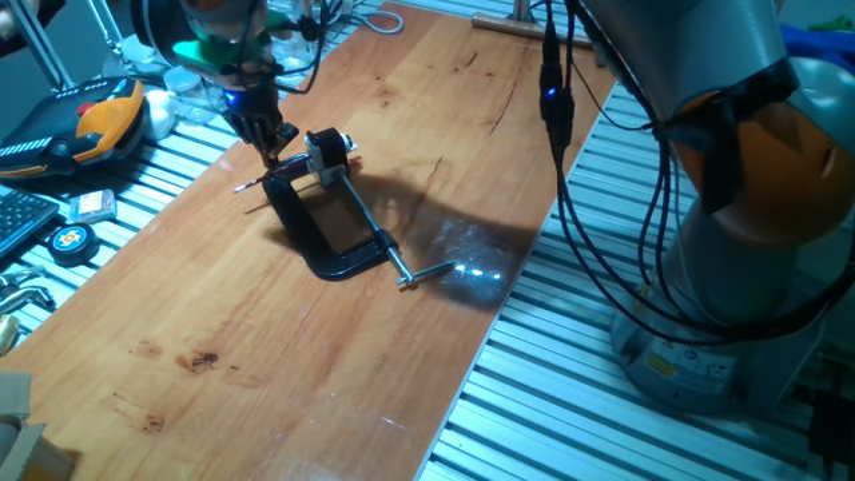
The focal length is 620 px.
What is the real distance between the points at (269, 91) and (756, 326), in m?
0.674
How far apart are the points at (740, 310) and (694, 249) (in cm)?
8.0
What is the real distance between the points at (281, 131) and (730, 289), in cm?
62.4
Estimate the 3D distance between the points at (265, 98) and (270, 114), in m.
0.029
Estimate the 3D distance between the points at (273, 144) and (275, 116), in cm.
6.1
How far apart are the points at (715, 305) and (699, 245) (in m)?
0.067
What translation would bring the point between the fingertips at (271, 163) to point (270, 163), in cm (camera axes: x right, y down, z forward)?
0.3, 0.3, -2.0
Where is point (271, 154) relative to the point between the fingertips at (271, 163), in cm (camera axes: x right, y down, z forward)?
0.9, -1.0, -3.4
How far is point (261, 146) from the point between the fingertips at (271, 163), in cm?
4.0
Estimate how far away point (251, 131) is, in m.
0.918
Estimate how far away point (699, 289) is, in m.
0.669
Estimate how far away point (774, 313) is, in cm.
65.6
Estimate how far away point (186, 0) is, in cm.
71.1
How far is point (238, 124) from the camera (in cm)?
93.4
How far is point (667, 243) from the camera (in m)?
0.711
